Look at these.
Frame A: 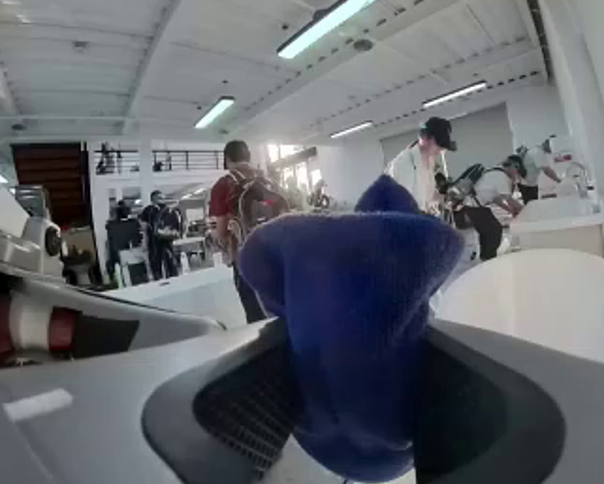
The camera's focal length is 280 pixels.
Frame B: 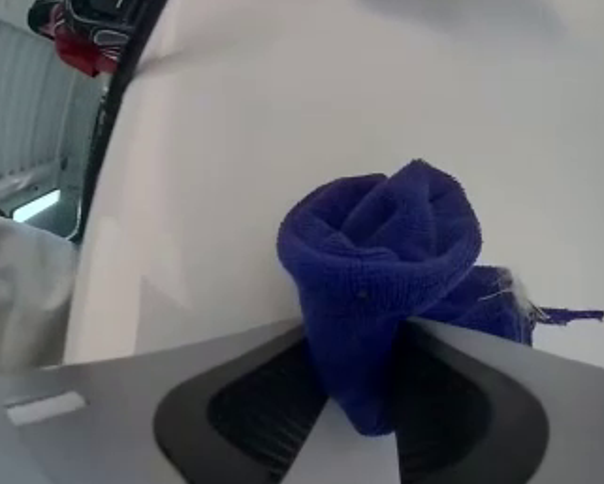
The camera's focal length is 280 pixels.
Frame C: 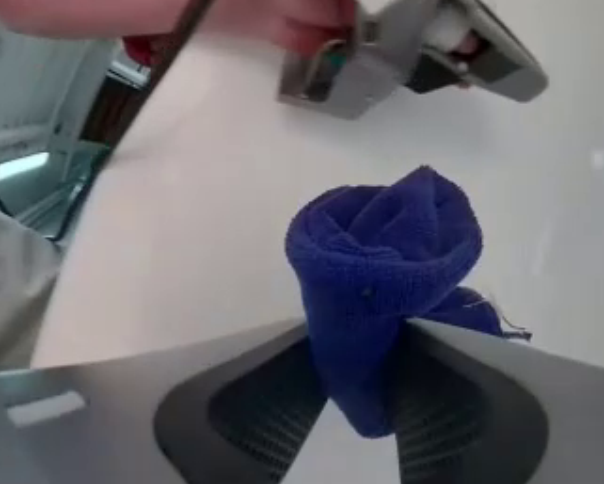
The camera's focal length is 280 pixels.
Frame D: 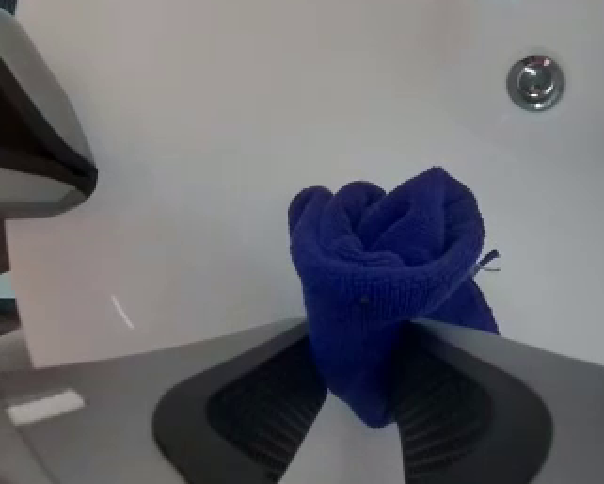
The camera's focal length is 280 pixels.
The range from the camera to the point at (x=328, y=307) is 3.3 inches.
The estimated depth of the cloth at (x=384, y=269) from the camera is 2.9 inches.
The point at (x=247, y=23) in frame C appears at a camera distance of 5.3 inches.
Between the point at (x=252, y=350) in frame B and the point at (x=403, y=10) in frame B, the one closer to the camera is the point at (x=252, y=350) in frame B.
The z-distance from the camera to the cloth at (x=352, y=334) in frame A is 3.0 inches.
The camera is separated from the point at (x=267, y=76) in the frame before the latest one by 7.7 inches.
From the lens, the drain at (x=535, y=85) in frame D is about 8.8 inches away.
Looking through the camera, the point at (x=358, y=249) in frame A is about 2.8 inches away.
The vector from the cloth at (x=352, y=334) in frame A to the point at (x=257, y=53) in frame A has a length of 143.2 inches.
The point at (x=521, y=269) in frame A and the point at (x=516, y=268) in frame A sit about 1.0 inches from each other.
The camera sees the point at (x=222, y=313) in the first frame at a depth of 102.2 inches.
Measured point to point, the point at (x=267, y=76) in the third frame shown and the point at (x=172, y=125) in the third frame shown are 3.1 inches apart.
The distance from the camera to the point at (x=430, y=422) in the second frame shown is 3.4 inches.
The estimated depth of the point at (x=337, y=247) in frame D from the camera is 3.3 inches.
